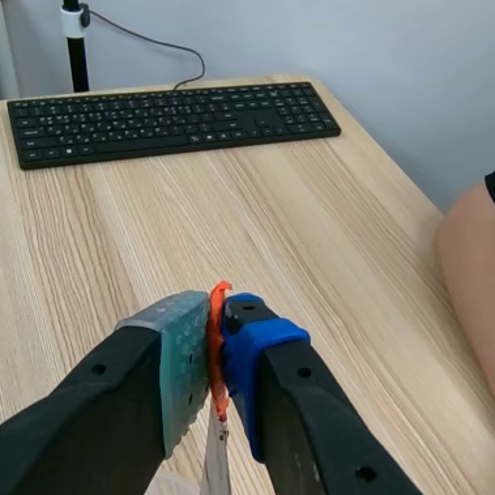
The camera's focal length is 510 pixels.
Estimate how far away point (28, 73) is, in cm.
95.3
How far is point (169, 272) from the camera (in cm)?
51.0
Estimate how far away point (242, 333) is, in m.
0.108
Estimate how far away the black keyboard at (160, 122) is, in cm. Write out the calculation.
Physical span ≈ 40.6 cm
Edges: (14, 135), (327, 109)
Span in pixels = sqrt((327 - 14)^2 + (135 - 109)^2) = 314 px
Depth = focal length * physical span / span in pixels = 510 * 40.6 / 314 = 65.9 cm
